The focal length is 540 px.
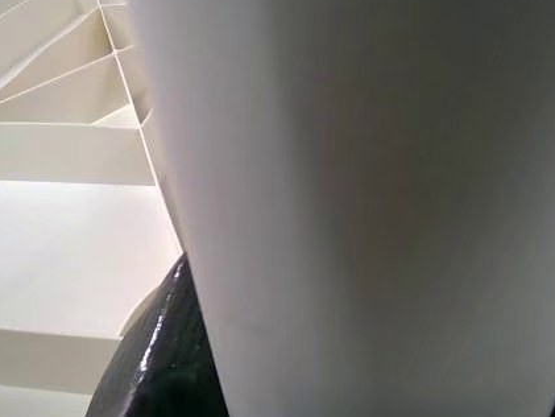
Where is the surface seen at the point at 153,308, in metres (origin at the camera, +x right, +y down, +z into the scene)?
(-0.015, 0.012, 0.067)

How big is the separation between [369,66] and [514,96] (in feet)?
0.044

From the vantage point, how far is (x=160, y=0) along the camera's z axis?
50 mm

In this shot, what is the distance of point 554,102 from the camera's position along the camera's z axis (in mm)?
46

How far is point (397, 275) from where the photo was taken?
0.056m

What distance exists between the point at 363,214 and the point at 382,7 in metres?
0.020

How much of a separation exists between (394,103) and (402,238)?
14 millimetres

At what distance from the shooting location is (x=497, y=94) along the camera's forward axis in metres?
0.046

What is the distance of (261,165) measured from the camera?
0.176ft

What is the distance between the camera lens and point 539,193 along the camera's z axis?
5.1cm

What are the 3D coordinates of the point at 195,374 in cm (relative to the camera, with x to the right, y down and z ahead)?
(-0.9, 1.8, 6.0)

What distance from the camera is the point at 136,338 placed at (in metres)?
0.064

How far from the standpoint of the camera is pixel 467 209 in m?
0.052

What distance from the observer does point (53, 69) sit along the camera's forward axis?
0.350 m

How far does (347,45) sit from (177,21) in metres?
0.017

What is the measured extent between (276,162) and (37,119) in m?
0.285

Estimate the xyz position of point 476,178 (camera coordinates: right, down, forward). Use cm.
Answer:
(1.9, -0.3, 5.0)
